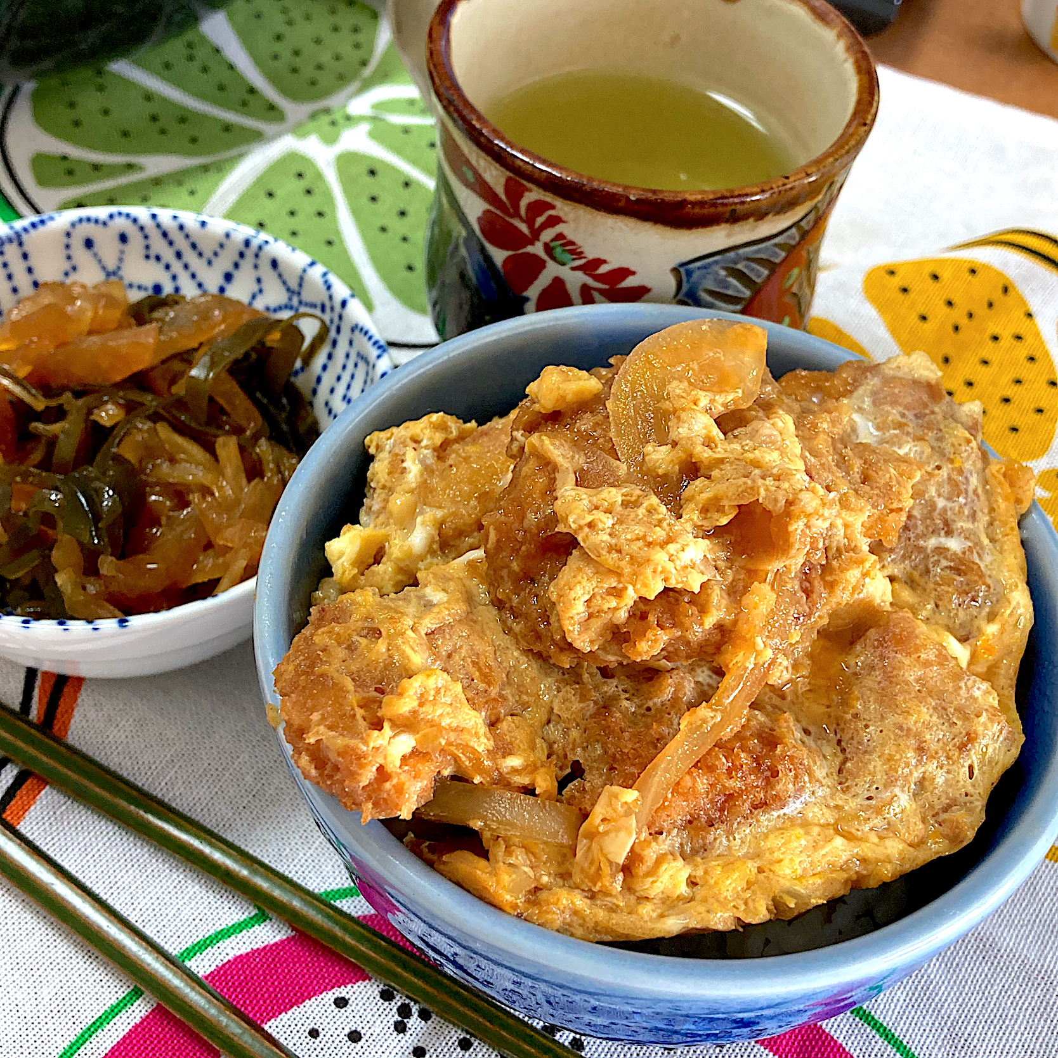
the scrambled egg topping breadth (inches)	4
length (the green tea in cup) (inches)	3
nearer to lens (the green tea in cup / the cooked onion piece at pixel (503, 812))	cooked onion piece
